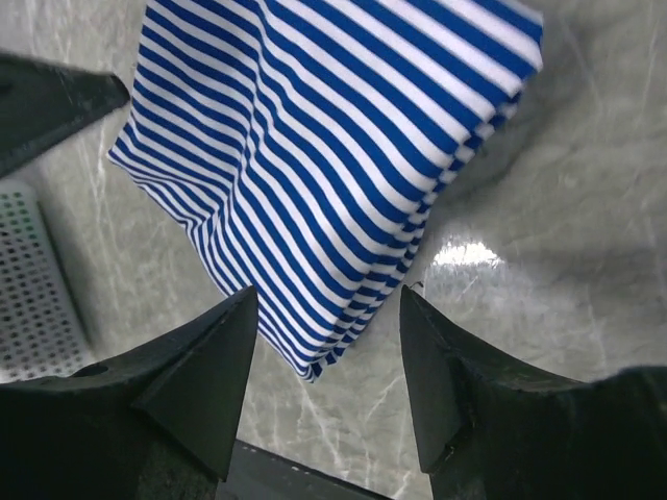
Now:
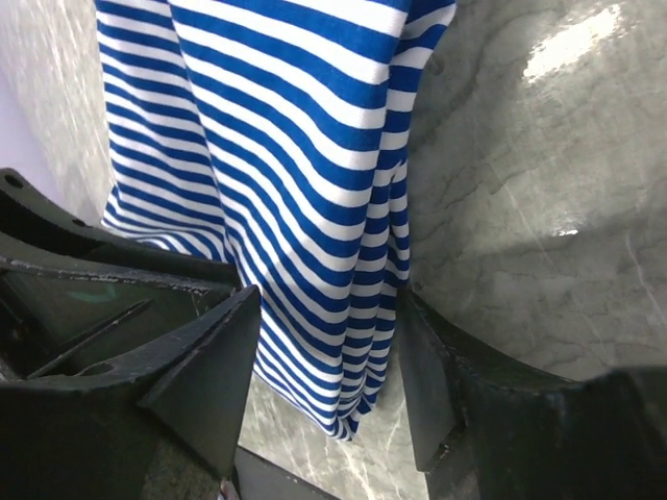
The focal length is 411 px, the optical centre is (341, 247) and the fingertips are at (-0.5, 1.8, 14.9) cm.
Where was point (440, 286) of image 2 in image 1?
[440, 294]
